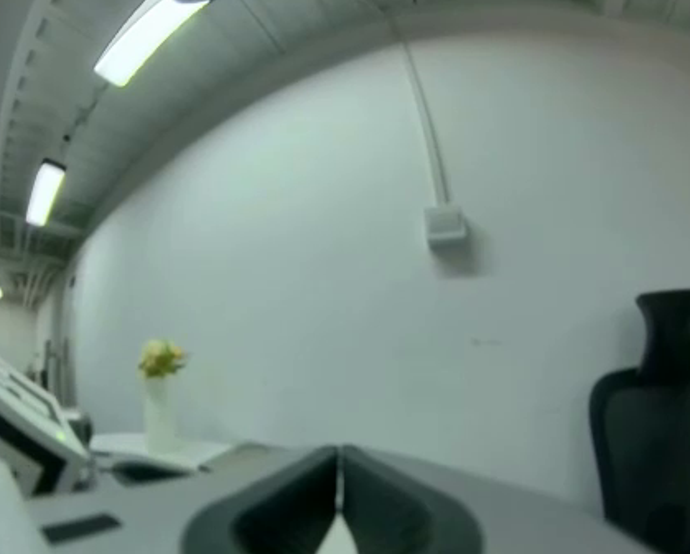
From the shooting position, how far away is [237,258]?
0.842 metres

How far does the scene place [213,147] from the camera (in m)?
1.152

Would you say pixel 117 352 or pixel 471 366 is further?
pixel 117 352

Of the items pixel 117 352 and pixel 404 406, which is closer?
pixel 404 406

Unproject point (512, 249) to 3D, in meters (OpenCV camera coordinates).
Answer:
(0.379, -0.073, 0.509)

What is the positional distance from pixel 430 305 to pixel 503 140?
1.633ft

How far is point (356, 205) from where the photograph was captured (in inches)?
27.57

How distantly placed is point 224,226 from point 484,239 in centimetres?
88.5

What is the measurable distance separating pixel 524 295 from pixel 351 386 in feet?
1.483

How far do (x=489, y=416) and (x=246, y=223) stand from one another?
93.8cm

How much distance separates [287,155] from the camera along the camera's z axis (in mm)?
881

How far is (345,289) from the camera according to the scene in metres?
0.644

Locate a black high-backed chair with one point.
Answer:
[689,404]

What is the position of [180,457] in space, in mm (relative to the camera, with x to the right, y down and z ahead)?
(-456, 474, 483)

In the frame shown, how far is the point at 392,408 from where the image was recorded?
0.512 metres

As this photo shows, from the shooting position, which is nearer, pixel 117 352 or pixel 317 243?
pixel 317 243

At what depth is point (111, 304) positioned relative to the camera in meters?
1.335

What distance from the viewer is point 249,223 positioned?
0.862m
